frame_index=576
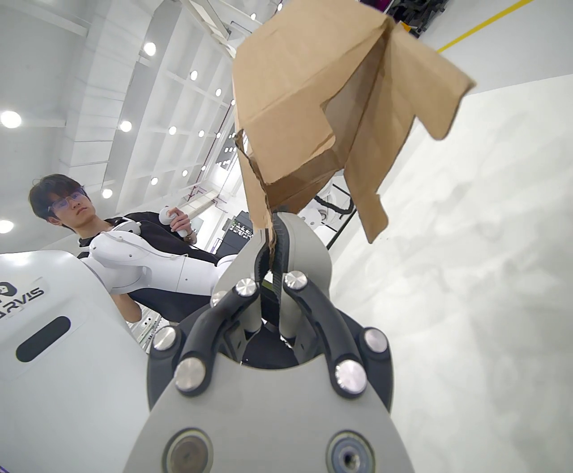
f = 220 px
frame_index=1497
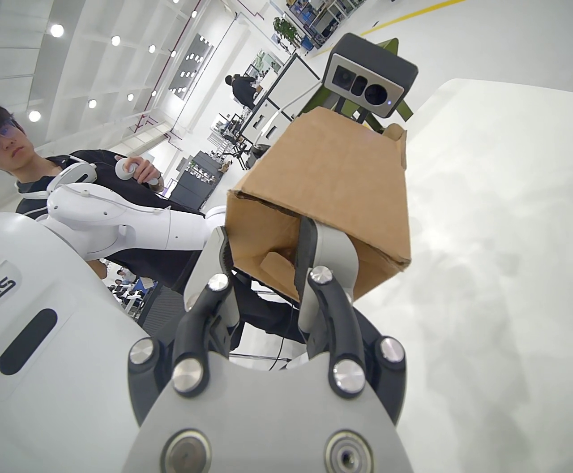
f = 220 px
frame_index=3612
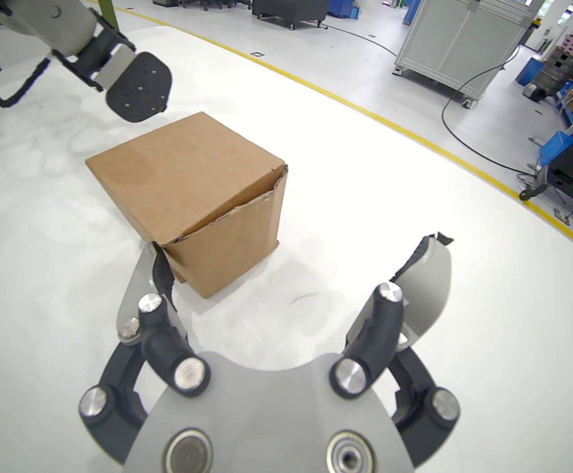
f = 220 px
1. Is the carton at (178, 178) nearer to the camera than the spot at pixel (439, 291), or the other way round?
spot at pixel (439, 291)
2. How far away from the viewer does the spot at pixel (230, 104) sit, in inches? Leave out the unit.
12.4
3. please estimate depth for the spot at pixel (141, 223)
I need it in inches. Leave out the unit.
3.8
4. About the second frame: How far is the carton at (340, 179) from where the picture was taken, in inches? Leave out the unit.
5.0
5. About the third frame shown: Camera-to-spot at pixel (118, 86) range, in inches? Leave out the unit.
6.6
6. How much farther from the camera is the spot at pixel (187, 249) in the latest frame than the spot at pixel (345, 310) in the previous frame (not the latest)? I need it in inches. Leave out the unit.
0.9
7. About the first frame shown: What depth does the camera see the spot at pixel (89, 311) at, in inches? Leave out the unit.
12.0
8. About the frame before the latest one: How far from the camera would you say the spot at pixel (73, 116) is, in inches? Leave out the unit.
151.6
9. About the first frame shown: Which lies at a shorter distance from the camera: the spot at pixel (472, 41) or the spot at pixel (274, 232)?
spot at pixel (274, 232)
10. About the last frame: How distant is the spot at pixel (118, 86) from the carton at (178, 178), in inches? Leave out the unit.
5.3
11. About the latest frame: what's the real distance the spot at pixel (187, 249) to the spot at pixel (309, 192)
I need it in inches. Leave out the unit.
6.3
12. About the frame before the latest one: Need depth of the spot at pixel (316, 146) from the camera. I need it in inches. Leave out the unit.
5.6
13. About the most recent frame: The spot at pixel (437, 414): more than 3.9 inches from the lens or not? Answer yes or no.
No.
